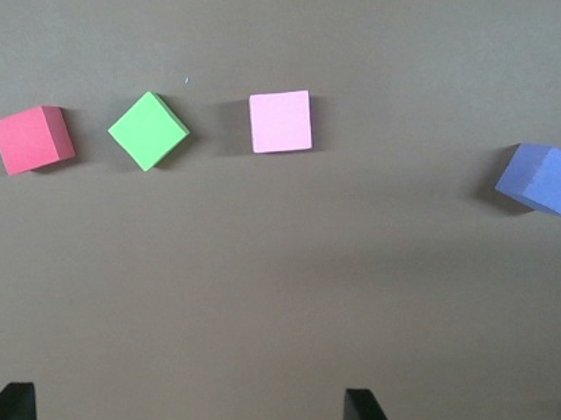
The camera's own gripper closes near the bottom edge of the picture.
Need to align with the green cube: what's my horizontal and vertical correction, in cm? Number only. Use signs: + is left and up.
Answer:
[6.9, 11.9]
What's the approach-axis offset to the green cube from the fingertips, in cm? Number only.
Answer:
40.5
